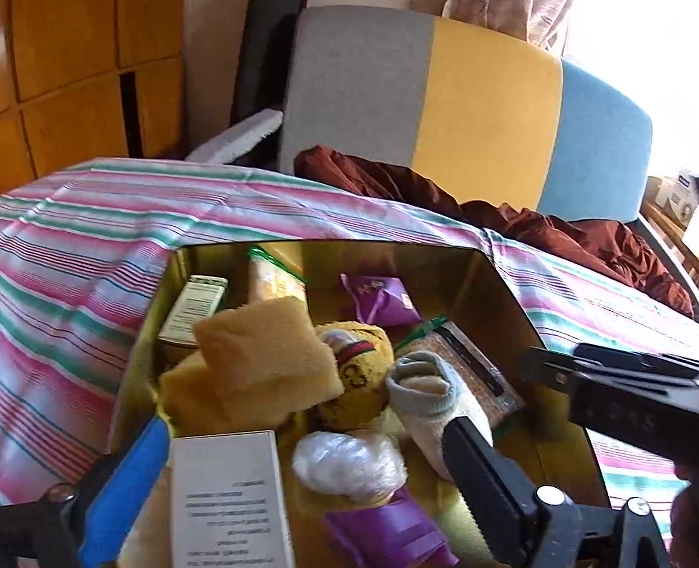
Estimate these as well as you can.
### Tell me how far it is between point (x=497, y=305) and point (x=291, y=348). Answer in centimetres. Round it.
about 20 cm

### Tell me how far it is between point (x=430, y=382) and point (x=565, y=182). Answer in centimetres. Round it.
about 97 cm

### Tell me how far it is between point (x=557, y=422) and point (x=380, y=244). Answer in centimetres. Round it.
about 20 cm

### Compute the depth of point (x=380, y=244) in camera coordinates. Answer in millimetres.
about 308 mm

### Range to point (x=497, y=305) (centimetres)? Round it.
about 29 cm

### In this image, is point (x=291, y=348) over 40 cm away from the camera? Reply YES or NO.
NO

